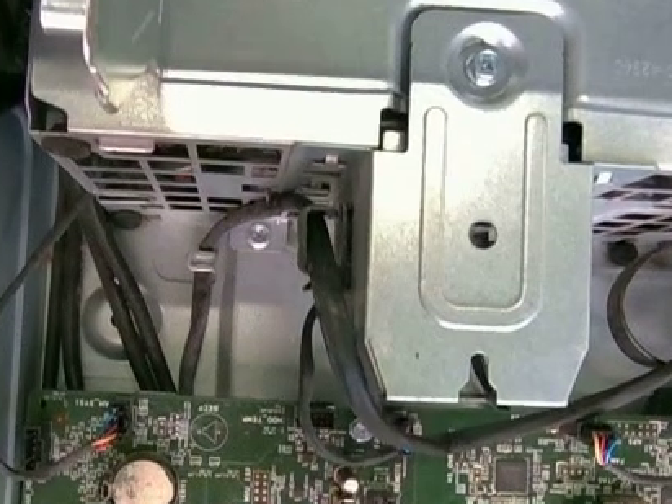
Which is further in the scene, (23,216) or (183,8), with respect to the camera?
(23,216)

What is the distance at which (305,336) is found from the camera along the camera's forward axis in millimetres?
171

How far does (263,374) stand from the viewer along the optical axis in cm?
22.4

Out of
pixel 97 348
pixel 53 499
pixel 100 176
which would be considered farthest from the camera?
pixel 97 348

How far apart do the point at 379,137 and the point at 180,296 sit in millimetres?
111

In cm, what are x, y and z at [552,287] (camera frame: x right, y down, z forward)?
(4.5, 0.8, 14.3)

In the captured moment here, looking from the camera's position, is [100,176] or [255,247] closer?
[100,176]

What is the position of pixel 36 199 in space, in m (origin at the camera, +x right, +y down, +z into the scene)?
(-0.097, -0.017, 0.202)

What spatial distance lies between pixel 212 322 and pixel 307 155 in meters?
0.096

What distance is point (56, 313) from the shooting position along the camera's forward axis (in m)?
0.215

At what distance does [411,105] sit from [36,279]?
0.141 meters

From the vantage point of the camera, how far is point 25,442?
0.188m

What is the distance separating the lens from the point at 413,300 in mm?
138

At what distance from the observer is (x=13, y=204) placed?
0.190 metres

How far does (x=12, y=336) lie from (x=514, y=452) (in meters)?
0.169

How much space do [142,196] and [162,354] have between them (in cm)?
5.7

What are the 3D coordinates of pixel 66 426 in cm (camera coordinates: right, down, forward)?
(-8.8, 5.7, 19.9)

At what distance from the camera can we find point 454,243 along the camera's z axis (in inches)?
5.54

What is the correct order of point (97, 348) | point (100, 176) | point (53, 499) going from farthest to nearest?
point (97, 348)
point (53, 499)
point (100, 176)

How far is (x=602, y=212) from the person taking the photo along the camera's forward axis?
203 millimetres

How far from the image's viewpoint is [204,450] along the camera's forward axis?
0.672ft

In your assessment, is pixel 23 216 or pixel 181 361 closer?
pixel 23 216

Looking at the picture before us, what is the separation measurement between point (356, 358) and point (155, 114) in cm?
6.8
